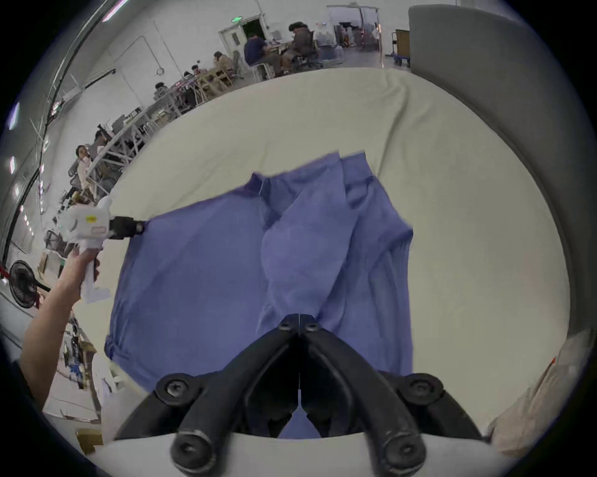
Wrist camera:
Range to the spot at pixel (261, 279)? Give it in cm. Somewhere near 22.4 centimetres.
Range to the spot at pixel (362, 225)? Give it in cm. Somewhere near 22.1 centimetres.
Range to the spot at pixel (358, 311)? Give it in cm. Somewhere near 17.8 centimetres.
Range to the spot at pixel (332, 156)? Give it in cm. Somewhere near 29.9 centimetres.
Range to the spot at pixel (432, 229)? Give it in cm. Somewhere near 20.3 centimetres.
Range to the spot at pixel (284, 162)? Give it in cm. Somewhere near 32.1 centimetres.
